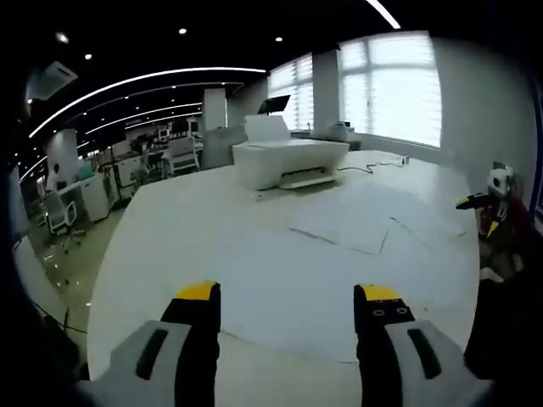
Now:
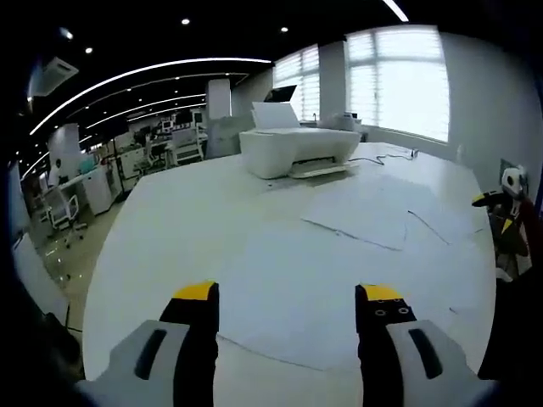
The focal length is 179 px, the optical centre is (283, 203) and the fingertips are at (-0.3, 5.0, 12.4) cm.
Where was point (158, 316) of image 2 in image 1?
[159, 317]
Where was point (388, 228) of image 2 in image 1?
[368, 234]
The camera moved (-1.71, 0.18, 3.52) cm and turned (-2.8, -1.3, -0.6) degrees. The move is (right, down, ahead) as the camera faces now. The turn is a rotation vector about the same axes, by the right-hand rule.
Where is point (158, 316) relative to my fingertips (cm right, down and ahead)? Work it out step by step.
Same point in image 1: (159, 317)
Lens distortion: too large to triangulate
Depth by eye ≈ 13.8 cm
Right of the camera ≈ -14.8 cm
Down from the camera ≈ 13.4 cm
Offset = (right, down, depth) − fingertips = (-14.8, 13.4, 13.8) − (-0.3, 5.0, 12.4) = (-14.5, 8.4, 1.4) cm
Between the fingers? no
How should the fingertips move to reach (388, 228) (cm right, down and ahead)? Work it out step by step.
Same point in image 1: (368, 234)
Lens distortion: too large to triangulate
Depth by eye ≈ 29.7 cm
Right of the camera ≈ 20.1 cm
Down from the camera ≈ 4.9 cm
Offset = (right, down, depth) − fingertips = (20.1, 4.9, 29.7) − (-0.3, 5.0, 12.4) = (20.4, -0.1, 17.3) cm
Between the fingers? no
